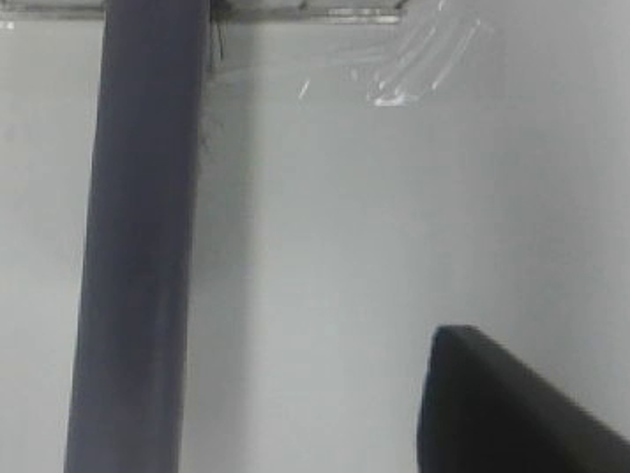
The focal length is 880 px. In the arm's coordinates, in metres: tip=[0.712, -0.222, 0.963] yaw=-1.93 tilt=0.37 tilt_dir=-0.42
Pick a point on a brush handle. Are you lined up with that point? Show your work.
Brush handle: pixel (154, 124)
Going straight down, the gripper lands at: (178, 280)
Gap right in the image ≈ -0.006 m
Gap up in the image ≈ 0.042 m
Image right, in the arm's axes = (cos(yaw), sin(yaw)) = (cos(-1.93), sin(-1.93)) = (-0.352, -0.936)
Image up, in the arm's axes = (-sin(yaw), cos(yaw)) = (0.936, -0.352)
Move = gap right * image right + gap up * image up = -0.006 * (-0.352, -0.936) + 0.042 * (0.936, -0.352) = (0.041, -0.009) m
Goal = tip + move = (0.712, -0.222) + (0.041, -0.009) = (0.753, -0.231) m
Length of the move = sqrt(0.041^2 + (-0.009)^2) = 0.042 m
Lined up (within 0.02 m)? 0.042 >= 0.02, so no
